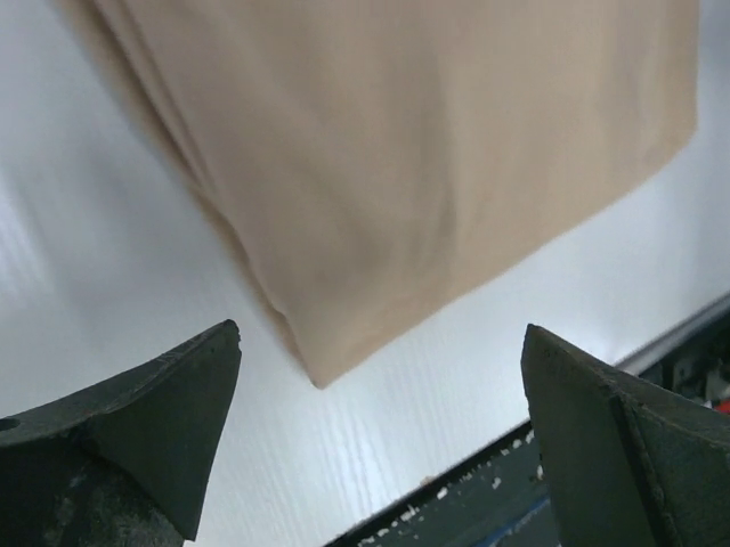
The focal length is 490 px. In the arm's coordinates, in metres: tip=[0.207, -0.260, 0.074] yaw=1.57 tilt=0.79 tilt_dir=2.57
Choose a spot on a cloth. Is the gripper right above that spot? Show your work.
Cloth: at (396, 136)
Spot straight below the gripper: (302, 284)
Error right in the picture ≈ 0.042 m
Error up in the picture ≈ 0.061 m
Picture right, in the arm's axes = (cos(yaw), sin(yaw)) = (cos(1.57), sin(1.57)) = (0.001, 1.000)
Picture up, in the arm's axes = (-sin(yaw), cos(yaw)) = (-1.000, 0.001)
Move = error right · picture right + error up · picture up = 0.042 · (0.001, 1.000) + 0.061 · (-1.000, 0.001) = (-0.061, 0.042) m
New position = tip + move = (0.207, -0.260) + (-0.061, 0.042) = (0.146, -0.218) m
Distance to move = √((-0.061)² + 0.042²) = 0.074 m
Lined up (within 0.02 m)? 0.074 ≥ 0.02, so no
